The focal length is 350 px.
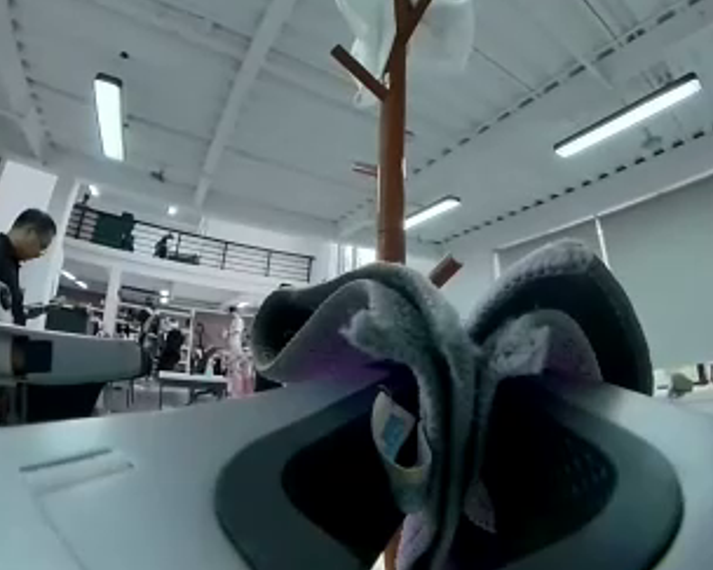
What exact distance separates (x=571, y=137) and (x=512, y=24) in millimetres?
960

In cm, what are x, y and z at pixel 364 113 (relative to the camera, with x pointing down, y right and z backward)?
(-131.1, 1.5, -257.6)

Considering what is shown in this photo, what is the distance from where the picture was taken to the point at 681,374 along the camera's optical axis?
2.55m

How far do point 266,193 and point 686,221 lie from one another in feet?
15.11

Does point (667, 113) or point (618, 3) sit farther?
point (667, 113)

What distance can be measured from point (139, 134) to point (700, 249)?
5523 millimetres

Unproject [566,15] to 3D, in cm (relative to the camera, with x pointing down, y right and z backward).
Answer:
(-150.6, 112.6, -137.4)

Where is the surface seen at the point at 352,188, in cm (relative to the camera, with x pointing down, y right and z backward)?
(-105.5, -6.5, -392.1)

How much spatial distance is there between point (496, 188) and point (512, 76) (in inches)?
71.37

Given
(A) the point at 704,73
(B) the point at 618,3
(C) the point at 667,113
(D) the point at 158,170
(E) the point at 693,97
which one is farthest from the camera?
(D) the point at 158,170

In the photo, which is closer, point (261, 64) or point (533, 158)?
point (261, 64)

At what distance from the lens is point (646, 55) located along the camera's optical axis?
136.2 centimetres

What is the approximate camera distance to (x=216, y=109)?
266.8 cm

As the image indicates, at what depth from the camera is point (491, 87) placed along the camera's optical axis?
210.8 centimetres

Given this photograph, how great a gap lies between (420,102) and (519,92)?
751 mm

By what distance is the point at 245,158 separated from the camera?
3391 mm

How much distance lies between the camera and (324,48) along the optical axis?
1.93 meters

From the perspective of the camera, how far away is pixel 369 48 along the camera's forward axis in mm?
444

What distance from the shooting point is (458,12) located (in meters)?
0.42

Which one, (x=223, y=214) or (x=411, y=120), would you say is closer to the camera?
(x=411, y=120)

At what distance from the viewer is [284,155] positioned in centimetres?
330.8

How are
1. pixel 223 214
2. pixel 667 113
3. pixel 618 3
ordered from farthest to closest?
pixel 223 214
pixel 667 113
pixel 618 3

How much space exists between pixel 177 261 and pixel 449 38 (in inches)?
192.97
